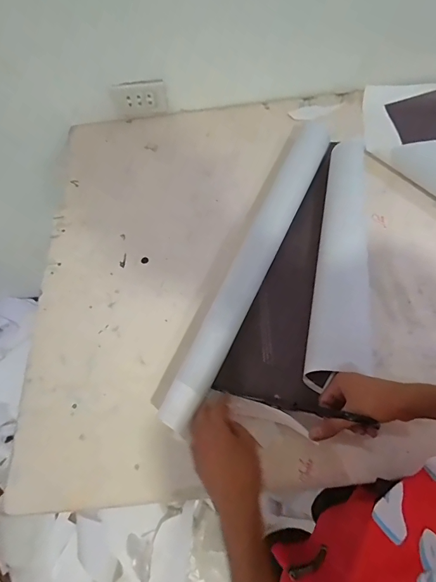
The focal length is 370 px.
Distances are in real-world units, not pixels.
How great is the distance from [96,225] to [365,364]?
54.2 cm

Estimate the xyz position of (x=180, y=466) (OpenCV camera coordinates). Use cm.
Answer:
(-5.0, 23.5, 49.2)

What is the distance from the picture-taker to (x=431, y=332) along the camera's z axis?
0.566m

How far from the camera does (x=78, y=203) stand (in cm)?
75.0

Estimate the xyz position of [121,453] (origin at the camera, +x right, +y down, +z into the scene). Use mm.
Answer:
(-135, 229, 517)

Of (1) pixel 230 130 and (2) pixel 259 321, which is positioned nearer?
(2) pixel 259 321

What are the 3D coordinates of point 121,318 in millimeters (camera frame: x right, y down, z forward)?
(-161, 46, 614)

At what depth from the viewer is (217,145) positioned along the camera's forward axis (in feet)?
2.619

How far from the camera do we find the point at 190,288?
630 millimetres

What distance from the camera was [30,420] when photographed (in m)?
0.544

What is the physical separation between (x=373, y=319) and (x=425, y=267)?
0.455 feet

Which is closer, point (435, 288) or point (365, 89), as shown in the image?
point (435, 288)

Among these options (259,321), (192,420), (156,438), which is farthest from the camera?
(259,321)

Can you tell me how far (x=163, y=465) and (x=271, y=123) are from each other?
2.336 ft

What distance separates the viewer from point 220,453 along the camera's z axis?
0.445 metres

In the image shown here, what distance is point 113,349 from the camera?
1.930ft

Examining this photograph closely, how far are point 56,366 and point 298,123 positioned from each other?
2.289 ft

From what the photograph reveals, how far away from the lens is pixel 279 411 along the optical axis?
49.9 centimetres

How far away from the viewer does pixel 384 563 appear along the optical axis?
0.976ft

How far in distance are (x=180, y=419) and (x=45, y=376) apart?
0.247 metres

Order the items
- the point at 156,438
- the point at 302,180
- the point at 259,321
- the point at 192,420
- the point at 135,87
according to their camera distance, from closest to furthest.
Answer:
the point at 192,420 → the point at 156,438 → the point at 259,321 → the point at 302,180 → the point at 135,87

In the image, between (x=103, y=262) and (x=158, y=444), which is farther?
(x=103, y=262)

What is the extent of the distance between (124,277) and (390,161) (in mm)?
555
